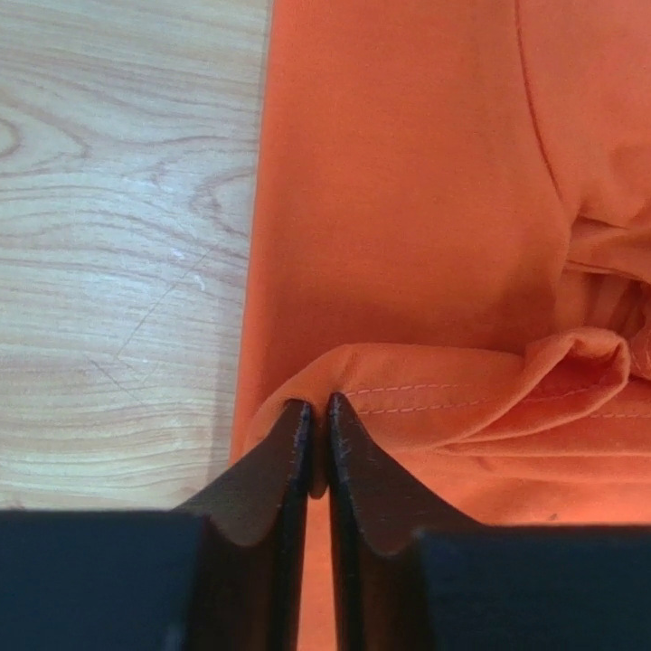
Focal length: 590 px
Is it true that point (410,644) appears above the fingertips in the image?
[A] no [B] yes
A
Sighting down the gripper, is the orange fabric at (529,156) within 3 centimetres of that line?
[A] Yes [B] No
B
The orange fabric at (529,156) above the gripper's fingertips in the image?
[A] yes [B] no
A
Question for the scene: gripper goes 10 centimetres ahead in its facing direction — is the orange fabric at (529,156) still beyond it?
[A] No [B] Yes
A
